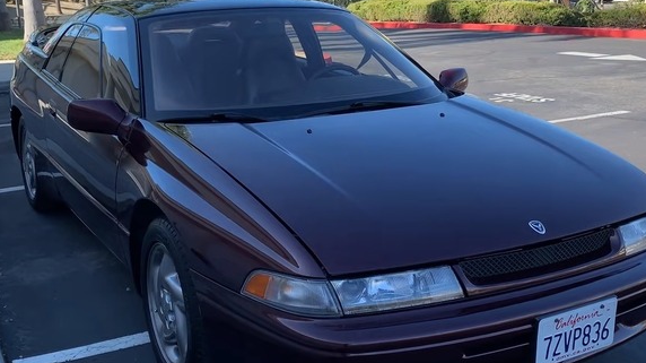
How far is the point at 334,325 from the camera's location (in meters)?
2.56

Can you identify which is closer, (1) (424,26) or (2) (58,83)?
(2) (58,83)

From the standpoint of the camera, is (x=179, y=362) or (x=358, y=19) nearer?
(x=179, y=362)

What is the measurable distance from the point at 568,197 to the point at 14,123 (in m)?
4.83

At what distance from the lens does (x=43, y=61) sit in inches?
219

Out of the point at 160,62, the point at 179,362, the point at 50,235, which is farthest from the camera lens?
the point at 50,235

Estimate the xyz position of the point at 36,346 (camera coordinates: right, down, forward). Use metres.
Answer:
(-1.38, 0.79, 3.98)

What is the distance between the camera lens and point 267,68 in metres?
4.11

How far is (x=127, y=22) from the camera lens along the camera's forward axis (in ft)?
14.3

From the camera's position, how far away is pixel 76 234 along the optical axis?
565 centimetres

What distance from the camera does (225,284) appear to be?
2.84m

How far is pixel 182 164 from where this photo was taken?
3301 millimetres

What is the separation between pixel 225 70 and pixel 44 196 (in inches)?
96.0

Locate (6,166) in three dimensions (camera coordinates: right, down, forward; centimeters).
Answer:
(-294, -13, 772)

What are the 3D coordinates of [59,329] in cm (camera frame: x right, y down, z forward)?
(-133, 75, 417)

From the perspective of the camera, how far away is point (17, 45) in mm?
18869

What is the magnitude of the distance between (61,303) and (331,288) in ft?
7.92

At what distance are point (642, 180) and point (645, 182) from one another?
0.02 m

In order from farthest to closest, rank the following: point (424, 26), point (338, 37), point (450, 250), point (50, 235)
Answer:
point (424, 26), point (50, 235), point (338, 37), point (450, 250)

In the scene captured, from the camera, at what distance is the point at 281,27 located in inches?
173

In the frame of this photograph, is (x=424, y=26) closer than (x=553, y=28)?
No

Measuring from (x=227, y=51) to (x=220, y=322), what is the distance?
5.63ft

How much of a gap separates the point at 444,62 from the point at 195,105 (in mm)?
13156
